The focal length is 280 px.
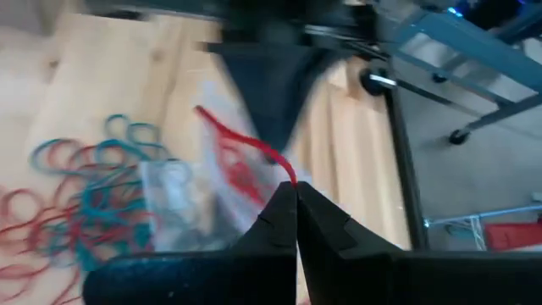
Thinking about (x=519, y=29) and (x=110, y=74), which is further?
(x=519, y=29)

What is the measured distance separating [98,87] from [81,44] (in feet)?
0.21

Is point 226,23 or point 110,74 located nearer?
point 226,23

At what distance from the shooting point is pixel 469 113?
87.11 inches

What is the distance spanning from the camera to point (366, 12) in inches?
6.71

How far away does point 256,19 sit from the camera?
120 mm

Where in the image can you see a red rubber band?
(279, 158)

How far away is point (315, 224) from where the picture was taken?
7.4 cm

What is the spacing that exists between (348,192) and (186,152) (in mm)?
254

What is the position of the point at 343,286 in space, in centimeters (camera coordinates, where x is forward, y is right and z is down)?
(5.6, 1.5, 2.8)

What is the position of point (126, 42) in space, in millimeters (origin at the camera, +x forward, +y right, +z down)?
(365, -192, -145)

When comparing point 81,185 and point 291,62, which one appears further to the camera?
point 81,185

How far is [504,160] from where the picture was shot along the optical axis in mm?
2178

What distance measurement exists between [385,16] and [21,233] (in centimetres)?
35.0

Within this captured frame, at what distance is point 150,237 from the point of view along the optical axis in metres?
0.29

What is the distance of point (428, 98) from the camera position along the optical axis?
6.716 ft

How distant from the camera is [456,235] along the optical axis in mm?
1471

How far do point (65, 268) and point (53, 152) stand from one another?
0.12 m
